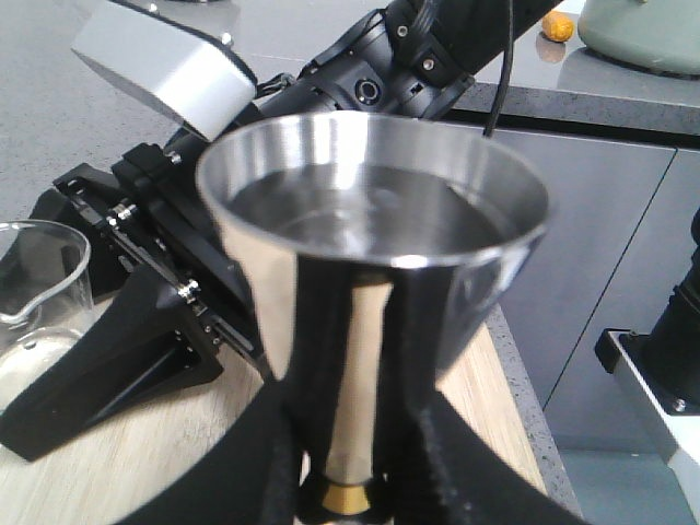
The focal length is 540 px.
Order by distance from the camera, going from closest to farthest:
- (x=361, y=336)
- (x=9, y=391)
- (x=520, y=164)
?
(x=361, y=336), (x=520, y=164), (x=9, y=391)

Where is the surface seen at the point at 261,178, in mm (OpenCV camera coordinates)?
(-16, -11, 98)

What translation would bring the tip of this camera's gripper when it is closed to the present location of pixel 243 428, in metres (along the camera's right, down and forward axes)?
(-0.015, -0.006, -0.039)

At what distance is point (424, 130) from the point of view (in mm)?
104

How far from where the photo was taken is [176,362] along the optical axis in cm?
21.1

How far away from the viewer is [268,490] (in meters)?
0.064

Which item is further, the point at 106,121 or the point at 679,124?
the point at 679,124

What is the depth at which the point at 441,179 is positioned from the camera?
106mm

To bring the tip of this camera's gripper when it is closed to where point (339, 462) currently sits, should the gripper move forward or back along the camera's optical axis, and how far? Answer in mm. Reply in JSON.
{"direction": "back", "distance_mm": 35}

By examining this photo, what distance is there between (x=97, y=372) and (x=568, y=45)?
0.968 metres

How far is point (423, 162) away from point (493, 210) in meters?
0.017

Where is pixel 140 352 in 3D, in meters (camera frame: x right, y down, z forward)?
(-0.078, 0.042, 0.201)

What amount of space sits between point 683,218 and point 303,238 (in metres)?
0.925

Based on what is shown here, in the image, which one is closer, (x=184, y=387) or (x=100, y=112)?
(x=184, y=387)

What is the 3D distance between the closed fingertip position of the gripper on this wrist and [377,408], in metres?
0.042

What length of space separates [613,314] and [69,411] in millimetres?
982

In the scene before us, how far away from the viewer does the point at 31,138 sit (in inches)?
16.52

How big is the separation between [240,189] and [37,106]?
46.2cm

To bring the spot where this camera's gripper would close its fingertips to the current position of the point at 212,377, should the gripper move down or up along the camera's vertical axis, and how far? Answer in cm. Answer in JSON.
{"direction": "down", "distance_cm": 2.3}

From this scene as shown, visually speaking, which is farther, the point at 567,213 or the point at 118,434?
the point at 567,213

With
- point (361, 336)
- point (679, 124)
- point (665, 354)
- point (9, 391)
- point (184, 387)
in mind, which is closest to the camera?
point (361, 336)

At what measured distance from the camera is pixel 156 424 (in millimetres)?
209

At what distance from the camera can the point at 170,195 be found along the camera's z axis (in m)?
0.208

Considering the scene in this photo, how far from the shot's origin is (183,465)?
0.648 ft

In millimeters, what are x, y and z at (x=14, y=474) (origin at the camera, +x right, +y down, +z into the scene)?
(-115, 80, 186)

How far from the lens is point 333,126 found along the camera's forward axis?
0.342 ft

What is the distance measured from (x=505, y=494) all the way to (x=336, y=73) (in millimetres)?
215
